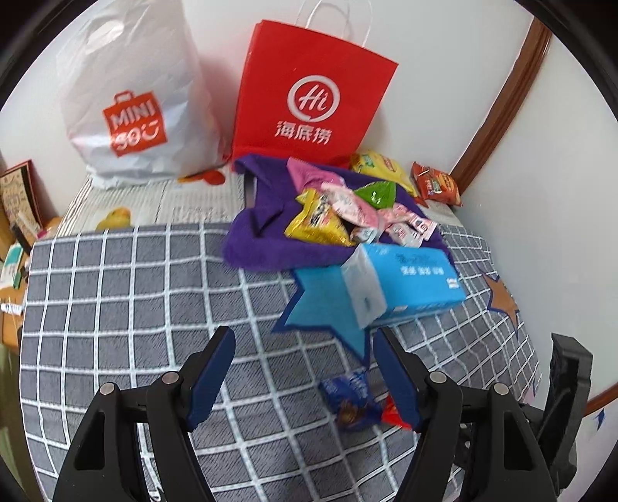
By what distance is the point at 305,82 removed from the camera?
28.0 cm

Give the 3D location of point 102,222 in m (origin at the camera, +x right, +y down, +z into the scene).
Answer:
(-0.278, -0.064, 0.236)

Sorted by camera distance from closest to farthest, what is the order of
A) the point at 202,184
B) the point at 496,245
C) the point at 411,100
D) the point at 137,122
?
1. the point at 137,122
2. the point at 202,184
3. the point at 411,100
4. the point at 496,245

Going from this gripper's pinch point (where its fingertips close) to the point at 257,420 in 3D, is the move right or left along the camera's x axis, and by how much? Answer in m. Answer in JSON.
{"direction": "left", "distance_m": 0.040}

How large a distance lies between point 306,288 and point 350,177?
26.7cm

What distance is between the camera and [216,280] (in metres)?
0.243

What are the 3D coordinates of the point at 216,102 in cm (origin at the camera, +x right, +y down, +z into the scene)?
(-16.8, -31.7, 35.0)

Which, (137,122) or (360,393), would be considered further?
(137,122)

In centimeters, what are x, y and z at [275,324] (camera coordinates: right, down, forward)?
(-2.9, 5.6, 23.5)

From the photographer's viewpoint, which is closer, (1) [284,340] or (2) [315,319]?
(1) [284,340]

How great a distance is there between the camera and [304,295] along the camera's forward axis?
0.877ft

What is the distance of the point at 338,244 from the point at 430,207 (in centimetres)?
41.5

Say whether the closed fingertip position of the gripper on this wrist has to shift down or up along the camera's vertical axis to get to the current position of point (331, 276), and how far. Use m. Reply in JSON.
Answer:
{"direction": "up", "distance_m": 0.025}

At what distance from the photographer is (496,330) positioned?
12.87 inches

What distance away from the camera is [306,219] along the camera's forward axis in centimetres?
30.0

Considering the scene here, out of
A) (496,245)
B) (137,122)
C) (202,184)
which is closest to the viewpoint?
(137,122)

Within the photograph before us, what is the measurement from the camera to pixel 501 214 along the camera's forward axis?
525 mm

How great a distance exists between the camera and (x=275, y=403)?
186mm

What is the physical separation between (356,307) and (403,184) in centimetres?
37.5

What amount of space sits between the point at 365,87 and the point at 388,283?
1.044 ft

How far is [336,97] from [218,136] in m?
0.206

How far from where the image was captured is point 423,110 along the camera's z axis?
0.449 metres

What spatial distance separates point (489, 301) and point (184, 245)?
538 mm

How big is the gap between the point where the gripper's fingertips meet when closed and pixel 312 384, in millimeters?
107

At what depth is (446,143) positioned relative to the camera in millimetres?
546

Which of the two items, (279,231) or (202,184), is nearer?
(279,231)

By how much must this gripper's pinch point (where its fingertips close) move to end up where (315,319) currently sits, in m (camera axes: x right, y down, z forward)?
(0.013, 0.020, 0.123)
